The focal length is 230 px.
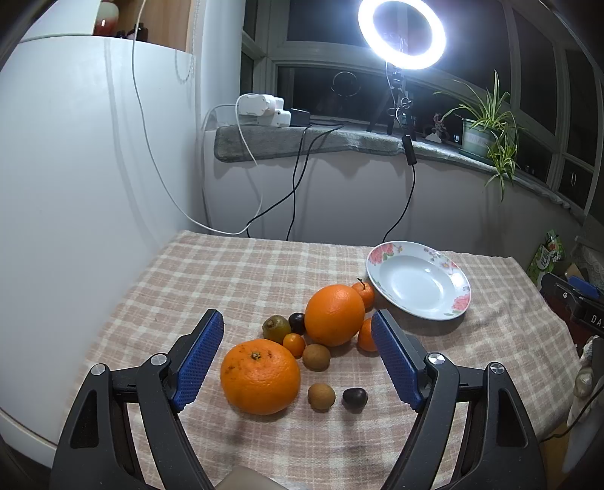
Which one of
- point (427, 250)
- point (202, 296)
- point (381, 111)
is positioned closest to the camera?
point (202, 296)

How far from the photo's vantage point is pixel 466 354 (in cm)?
22.2

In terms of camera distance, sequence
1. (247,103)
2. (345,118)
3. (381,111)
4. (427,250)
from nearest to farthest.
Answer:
1. (427,250)
2. (247,103)
3. (381,111)
4. (345,118)

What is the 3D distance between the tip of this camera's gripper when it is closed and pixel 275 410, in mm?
108

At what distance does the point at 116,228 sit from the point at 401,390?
14.54 inches

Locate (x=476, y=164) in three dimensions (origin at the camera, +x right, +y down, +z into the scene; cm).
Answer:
(45.7, -22.1, 43.5)

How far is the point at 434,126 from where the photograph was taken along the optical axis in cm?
96.4

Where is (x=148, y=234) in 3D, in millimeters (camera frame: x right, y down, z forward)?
(-261, -29, 347)

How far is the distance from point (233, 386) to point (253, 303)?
0.476ft

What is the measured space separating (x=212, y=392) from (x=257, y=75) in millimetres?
1246

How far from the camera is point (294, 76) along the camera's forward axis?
0.97 metres

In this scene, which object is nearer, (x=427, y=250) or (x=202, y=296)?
(x=202, y=296)

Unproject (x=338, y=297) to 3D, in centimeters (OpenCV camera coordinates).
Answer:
(4.3, 4.9, 23.8)

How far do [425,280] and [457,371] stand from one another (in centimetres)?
31.4

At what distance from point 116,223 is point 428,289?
0.48 m

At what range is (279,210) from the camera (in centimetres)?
56.9

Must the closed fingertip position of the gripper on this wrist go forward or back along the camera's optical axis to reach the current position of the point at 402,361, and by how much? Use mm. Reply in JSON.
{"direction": "back", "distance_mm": 55}

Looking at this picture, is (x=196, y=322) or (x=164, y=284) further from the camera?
(x=164, y=284)

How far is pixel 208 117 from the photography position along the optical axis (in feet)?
1.55

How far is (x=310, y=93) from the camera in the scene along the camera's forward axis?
102.9 centimetres

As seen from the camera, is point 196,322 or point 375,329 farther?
point 196,322

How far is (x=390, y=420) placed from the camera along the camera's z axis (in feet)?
0.55

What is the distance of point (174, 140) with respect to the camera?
38.0cm

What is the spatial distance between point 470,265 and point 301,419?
0.43 meters

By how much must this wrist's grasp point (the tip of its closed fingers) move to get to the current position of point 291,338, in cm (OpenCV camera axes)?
(-0.7, 5.8, 10.3)

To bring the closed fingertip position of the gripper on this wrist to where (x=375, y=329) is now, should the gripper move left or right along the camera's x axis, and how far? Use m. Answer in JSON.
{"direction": "right", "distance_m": 0.039}

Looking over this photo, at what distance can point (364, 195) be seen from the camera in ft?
1.73
